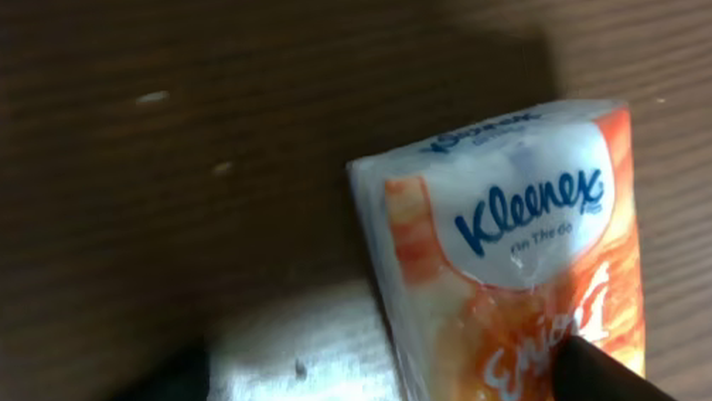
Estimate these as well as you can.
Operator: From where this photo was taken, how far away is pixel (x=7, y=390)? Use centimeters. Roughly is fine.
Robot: 9 centimeters.
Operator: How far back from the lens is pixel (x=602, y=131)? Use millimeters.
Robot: 77 millimeters.
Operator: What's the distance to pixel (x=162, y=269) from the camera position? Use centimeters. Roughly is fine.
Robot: 9 centimeters.
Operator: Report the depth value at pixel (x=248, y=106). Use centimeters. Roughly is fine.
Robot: 9 centimeters.
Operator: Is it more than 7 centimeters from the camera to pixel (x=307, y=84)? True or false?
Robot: True.
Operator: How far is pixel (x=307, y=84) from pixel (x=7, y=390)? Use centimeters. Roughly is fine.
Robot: 8 centimeters.
